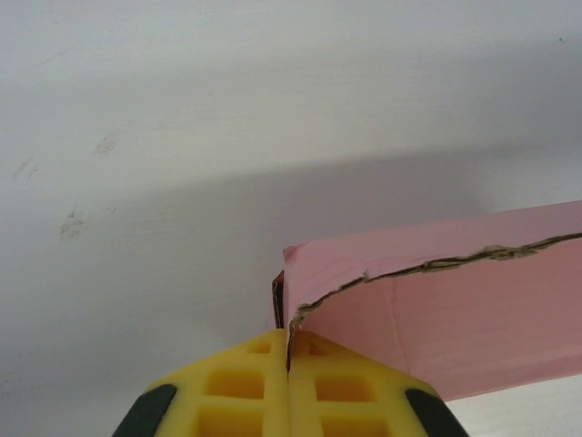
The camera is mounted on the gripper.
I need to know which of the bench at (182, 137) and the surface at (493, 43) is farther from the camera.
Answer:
surface at (493, 43)
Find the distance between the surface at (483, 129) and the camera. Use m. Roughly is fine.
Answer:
0.25
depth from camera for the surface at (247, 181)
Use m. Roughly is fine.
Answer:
0.22
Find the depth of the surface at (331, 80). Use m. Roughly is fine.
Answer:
0.25
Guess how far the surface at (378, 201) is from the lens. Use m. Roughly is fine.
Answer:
0.22
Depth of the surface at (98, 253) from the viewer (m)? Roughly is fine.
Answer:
0.20
